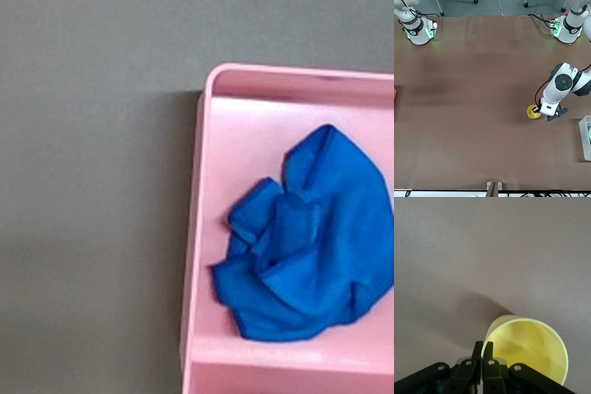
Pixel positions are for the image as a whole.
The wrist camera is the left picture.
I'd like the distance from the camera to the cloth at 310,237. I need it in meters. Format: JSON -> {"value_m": 0.548}
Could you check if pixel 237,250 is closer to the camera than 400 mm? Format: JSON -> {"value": false}
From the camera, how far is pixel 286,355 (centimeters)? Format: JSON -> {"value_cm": 59.4}
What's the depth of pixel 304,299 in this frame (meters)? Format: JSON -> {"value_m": 0.538}
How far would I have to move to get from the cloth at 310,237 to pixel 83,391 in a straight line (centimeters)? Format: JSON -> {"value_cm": 22.1}
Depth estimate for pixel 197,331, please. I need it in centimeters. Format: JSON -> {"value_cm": 58.2}
